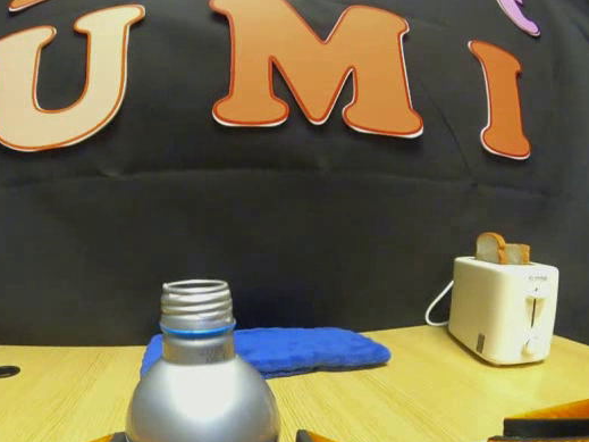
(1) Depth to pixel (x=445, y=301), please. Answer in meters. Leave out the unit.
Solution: 0.634
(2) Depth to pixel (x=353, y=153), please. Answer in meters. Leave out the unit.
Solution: 0.581
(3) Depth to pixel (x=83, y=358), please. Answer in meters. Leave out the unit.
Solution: 0.441
